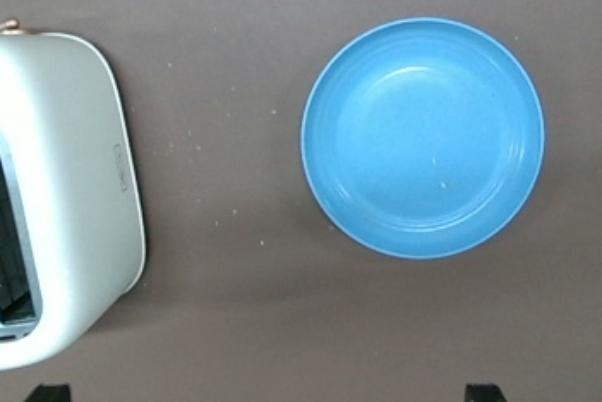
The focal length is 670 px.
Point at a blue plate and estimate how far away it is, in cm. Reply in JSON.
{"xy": [422, 136], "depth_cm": 56.2}
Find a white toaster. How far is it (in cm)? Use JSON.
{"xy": [74, 122], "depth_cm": 46.4}
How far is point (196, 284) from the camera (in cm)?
59.3
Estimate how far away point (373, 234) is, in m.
0.56
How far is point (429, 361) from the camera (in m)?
0.59
